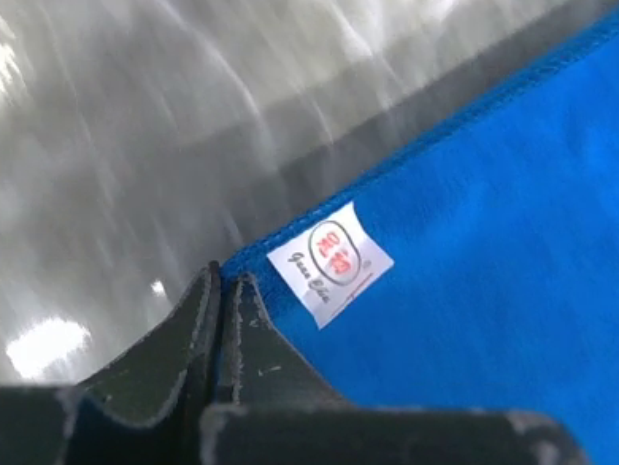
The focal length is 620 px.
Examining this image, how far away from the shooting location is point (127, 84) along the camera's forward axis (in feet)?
0.523

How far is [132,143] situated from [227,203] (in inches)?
1.28

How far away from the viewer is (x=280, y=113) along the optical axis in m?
0.177

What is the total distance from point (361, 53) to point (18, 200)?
4.11 inches

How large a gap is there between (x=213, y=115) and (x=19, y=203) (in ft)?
0.188

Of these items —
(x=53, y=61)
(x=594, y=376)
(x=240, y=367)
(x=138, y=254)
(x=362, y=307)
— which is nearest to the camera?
(x=240, y=367)

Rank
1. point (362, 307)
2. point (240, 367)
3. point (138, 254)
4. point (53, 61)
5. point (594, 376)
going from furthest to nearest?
point (594, 376) → point (362, 307) → point (138, 254) → point (53, 61) → point (240, 367)

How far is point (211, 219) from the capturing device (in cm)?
17.9

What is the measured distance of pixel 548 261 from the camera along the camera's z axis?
22.3cm

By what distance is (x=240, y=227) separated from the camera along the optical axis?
18.3 centimetres

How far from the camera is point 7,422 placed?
0.104ft

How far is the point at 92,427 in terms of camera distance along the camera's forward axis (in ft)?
0.126

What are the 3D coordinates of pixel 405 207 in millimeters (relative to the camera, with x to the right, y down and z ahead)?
(29, -8, 195)

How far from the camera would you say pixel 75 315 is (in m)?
0.172

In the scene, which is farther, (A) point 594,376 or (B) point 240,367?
(A) point 594,376

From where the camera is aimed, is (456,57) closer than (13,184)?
No

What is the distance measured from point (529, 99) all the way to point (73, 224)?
144 mm

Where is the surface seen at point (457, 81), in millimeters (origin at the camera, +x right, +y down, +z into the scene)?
(46, -47, 196)

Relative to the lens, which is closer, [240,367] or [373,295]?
[240,367]

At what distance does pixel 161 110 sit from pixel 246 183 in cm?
3.3

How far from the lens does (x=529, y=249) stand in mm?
218

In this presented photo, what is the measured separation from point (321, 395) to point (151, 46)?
113 millimetres

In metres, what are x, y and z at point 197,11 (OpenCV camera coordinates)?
(-0.030, -0.059, 0.161)
